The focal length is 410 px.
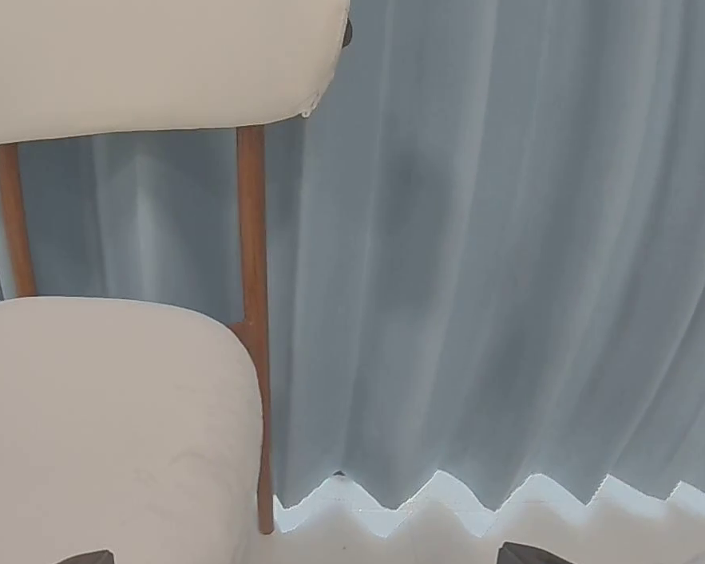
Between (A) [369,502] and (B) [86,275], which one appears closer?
(B) [86,275]

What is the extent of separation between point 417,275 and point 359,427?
28.7cm

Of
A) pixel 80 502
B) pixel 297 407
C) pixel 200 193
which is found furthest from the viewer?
pixel 297 407

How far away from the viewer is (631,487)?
796mm

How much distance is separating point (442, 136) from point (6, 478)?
540mm

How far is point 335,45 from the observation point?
271 mm

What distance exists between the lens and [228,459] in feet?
0.643

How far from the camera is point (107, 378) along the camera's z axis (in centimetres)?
24.2

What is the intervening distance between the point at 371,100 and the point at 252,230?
0.735ft

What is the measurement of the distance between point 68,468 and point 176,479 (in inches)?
2.39

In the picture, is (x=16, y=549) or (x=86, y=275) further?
(x=86, y=275)

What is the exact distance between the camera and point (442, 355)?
62.8 centimetres

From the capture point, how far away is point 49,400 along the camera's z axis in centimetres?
21.4

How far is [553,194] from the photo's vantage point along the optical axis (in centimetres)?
58.5

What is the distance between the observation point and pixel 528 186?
0.578 m

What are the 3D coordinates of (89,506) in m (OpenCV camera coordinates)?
(-0.119, 0.100, 0.147)

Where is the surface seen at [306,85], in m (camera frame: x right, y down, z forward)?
(-0.031, -0.144, 0.293)

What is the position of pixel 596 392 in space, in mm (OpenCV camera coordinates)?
(461, 190, 706)

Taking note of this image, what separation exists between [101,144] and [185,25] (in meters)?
0.251

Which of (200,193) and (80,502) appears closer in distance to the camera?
(80,502)

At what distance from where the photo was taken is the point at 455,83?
1.575ft

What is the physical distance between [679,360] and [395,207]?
0.588 meters

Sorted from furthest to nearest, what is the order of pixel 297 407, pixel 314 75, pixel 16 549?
pixel 297 407 > pixel 314 75 > pixel 16 549
